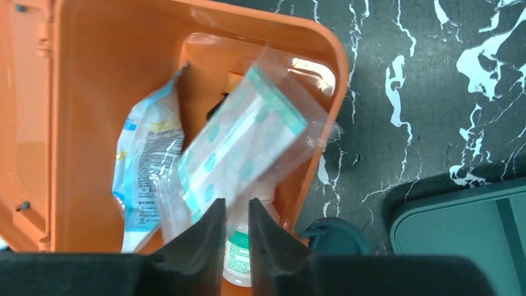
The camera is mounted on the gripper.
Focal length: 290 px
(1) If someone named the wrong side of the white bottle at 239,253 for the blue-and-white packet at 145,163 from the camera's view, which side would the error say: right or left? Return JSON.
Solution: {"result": "right"}
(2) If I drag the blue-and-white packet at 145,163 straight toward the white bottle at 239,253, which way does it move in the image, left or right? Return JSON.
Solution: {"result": "right"}
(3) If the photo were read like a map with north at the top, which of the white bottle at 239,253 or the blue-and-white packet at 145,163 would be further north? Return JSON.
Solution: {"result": "the blue-and-white packet"}
